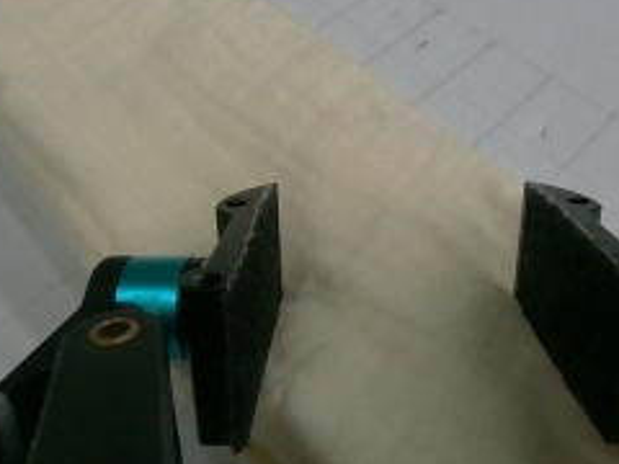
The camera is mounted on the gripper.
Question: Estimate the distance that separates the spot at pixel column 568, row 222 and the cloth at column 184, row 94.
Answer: 103 millimeters

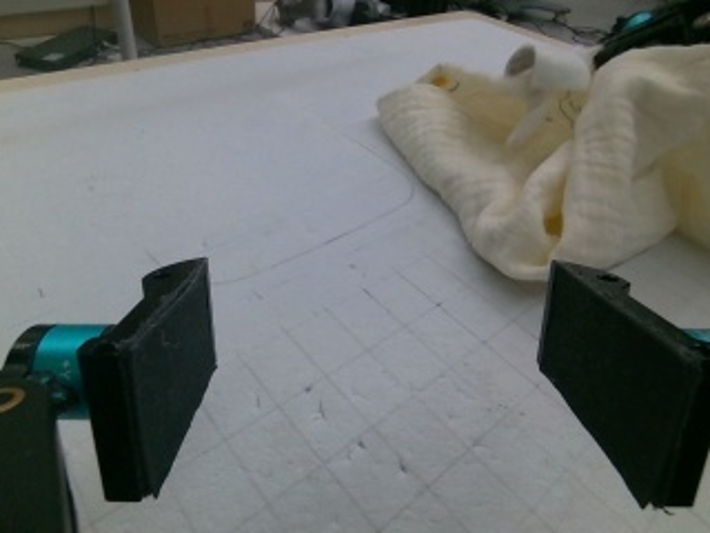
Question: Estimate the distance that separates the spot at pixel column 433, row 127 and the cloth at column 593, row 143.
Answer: 92 millimeters

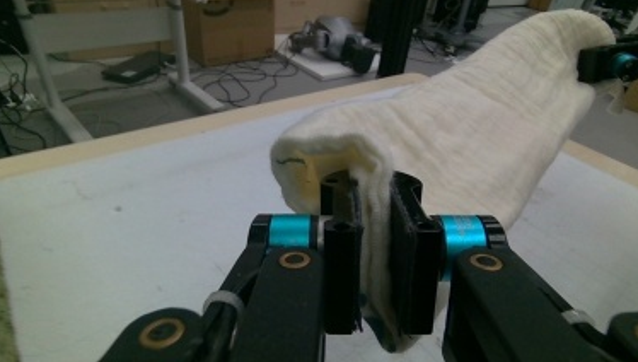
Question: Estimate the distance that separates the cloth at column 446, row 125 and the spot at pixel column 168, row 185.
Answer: 280 millimeters

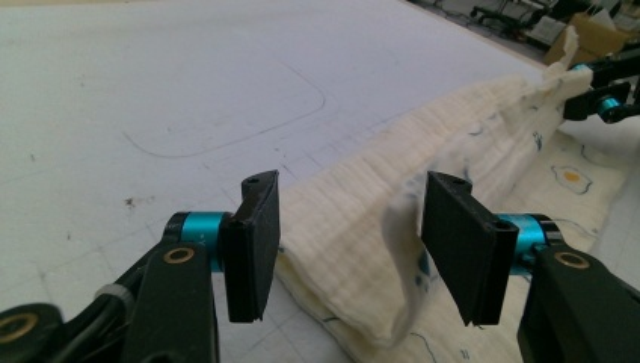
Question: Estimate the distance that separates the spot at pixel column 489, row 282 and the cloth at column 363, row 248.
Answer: 82 millimeters

